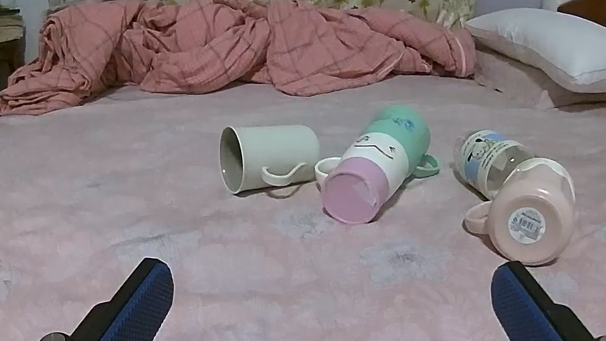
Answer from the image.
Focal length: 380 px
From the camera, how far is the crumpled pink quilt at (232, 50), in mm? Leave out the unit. 1037
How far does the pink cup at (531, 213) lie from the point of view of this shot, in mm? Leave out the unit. 293
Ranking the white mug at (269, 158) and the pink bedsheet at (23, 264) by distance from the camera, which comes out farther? white mug
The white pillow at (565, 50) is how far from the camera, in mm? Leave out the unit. 850
